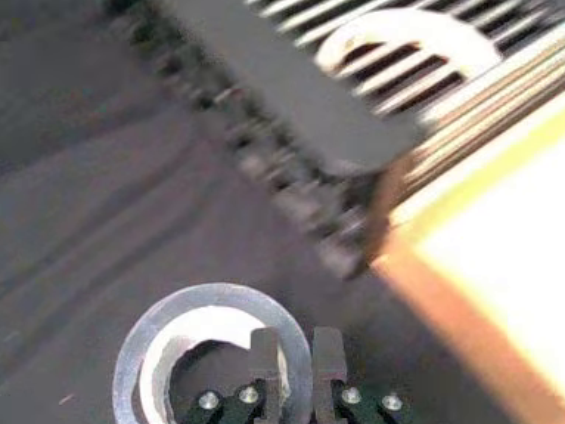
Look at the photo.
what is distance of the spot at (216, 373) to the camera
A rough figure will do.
231 millimeters
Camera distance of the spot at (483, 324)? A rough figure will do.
211 millimeters
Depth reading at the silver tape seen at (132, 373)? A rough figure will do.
185 millimeters
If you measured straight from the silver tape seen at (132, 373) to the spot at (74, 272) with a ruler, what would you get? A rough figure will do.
84 millimeters
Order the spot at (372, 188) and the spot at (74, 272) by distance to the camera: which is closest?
the spot at (372, 188)
